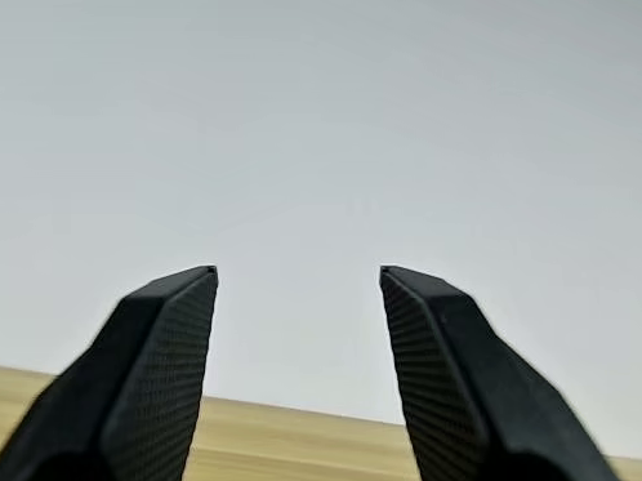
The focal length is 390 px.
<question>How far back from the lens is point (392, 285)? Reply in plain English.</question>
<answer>It's roughly 8.8 cm from the lens.</answer>
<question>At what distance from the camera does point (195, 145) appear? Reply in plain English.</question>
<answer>Looks like 60.4 cm.</answer>
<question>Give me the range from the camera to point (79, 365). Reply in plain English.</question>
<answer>About 5.8 cm from the camera.</answer>
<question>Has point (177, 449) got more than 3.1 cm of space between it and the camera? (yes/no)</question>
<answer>Yes.</answer>
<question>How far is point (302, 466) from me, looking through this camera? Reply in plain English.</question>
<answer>Around 48.5 cm.</answer>
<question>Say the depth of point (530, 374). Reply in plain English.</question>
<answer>About 6.2 cm.</answer>
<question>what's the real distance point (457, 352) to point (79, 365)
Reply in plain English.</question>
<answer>roughly 5.8 cm</answer>
